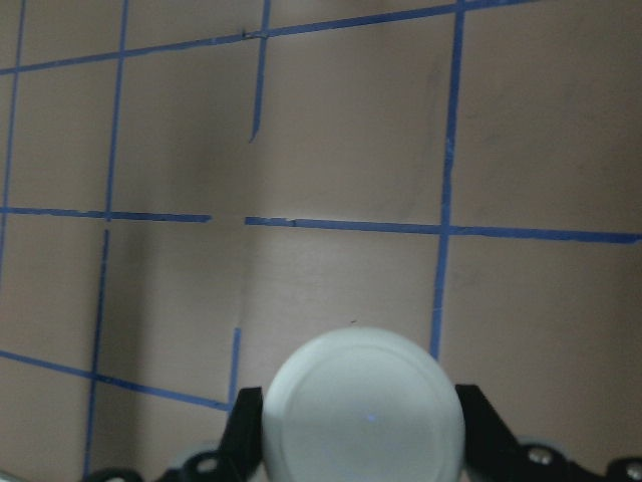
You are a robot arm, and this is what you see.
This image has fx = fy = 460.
Can you tell if pixel (x=416, y=366) is closer to the camera than pixel (x=576, y=317)? yes
Any idea how far pixel (x=208, y=61) is from pixel (x=366, y=87) in inches? 9.1 in
Guess how far pixel (x=100, y=358) is from the lens. Measure in inches. 26.8 in
ok so pixel (x=366, y=87) and pixel (x=208, y=61), which one is further away from the camera in this shot pixel (x=208, y=61)
